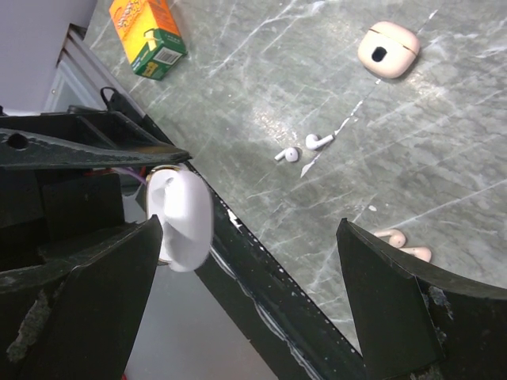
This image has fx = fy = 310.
Operator: How far should the jaws open to grab the closed beige case?
Options: 3.7cm | 5.4cm
Robot: 5.4cm
